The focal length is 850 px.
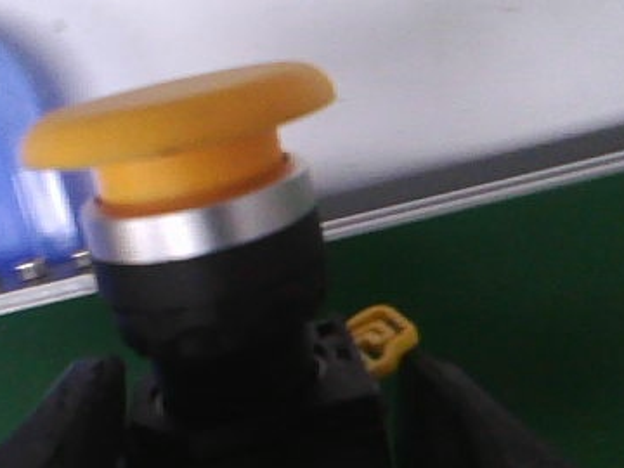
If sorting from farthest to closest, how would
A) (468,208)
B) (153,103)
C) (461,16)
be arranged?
(461,16) → (468,208) → (153,103)

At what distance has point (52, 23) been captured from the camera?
258mm

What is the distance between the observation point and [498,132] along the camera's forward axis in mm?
257

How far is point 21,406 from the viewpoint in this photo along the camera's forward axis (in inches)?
8.19

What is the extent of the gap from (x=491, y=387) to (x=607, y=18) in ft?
0.383

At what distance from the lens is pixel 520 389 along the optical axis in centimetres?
20.3

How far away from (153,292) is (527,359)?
0.124 m

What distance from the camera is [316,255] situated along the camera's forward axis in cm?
10.7

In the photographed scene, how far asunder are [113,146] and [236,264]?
2.0 centimetres

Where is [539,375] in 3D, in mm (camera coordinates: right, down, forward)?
(53, 33, 202)

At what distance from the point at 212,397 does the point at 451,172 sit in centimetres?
16.6

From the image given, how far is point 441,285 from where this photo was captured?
20.0cm

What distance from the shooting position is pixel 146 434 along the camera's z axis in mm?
109

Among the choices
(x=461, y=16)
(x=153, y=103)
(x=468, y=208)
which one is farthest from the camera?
(x=461, y=16)

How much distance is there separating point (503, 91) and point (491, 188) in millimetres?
68

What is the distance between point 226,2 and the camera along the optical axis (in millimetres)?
255

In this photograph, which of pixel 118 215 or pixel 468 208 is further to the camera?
pixel 468 208

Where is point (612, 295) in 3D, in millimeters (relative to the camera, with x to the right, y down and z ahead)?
(68, 14, 198)

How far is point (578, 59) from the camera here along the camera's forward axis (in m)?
0.252

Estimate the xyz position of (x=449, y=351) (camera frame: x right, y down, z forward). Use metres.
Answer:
(0.032, 0.027, 0.202)

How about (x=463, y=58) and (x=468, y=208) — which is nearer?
(x=468, y=208)

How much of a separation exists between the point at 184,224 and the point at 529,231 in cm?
11.7

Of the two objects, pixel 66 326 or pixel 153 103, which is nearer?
pixel 153 103
